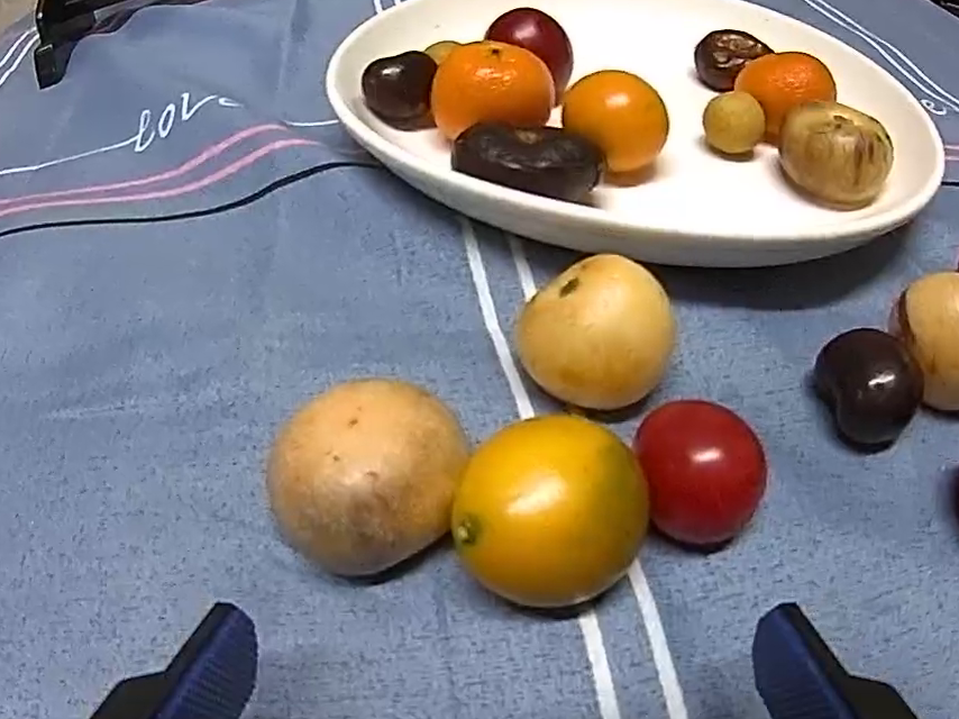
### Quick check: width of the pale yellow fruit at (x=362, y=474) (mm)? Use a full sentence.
The pale yellow fruit at (x=362, y=474) has a width of 44 millimeters.

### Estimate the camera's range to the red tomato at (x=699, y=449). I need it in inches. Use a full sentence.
Along the camera's viewing axis, the red tomato at (x=699, y=449) is 5.5 inches out.

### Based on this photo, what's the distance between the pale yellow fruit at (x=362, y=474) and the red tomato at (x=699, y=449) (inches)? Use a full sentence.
Between the pale yellow fruit at (x=362, y=474) and the red tomato at (x=699, y=449), the distance is 2.7 inches.

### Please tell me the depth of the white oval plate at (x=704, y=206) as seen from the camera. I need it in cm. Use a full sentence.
The white oval plate at (x=704, y=206) has a depth from the camera of 23.1 centimeters.

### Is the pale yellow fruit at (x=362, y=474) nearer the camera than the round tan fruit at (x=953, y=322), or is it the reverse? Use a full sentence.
Of the round tan fruit at (x=953, y=322) and the pale yellow fruit at (x=362, y=474), the one nearer the lens is the pale yellow fruit.

